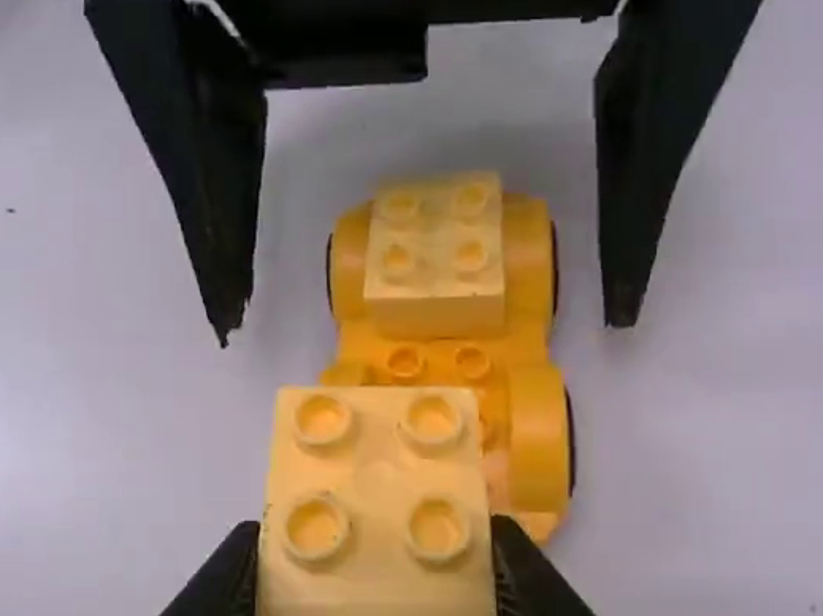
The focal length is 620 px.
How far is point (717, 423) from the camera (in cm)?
15.7
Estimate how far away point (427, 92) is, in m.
0.235
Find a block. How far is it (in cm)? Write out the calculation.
Position in the image: (375, 569)
Endpoints: (260, 543), (489, 543)
Span in the image = 489 - 260 = 229 px
Actual span ~ 3.1 cm
Distance from the camera = focal length * actual span / span in the image = 620 * 3.1 / 229 = 8.4 cm
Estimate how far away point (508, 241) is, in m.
0.155
